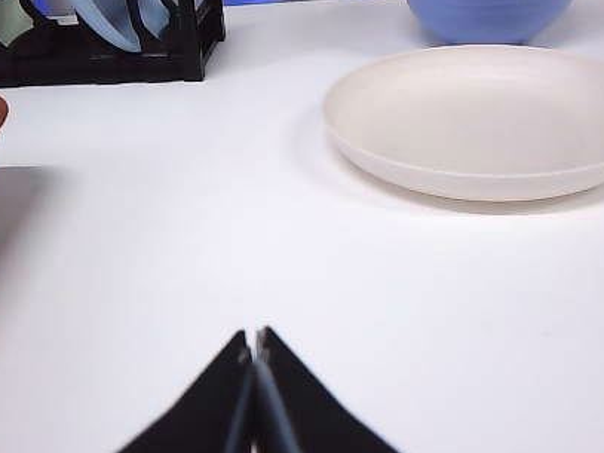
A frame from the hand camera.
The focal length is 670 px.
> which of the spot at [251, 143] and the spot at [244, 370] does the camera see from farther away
spot at [251, 143]
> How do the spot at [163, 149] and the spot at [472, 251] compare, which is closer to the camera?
spot at [472, 251]
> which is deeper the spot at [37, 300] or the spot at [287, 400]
spot at [37, 300]
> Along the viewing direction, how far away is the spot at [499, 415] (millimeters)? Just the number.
255
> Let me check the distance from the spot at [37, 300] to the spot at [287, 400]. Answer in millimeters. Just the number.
259
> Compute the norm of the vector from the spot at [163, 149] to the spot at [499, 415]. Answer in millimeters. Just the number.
293
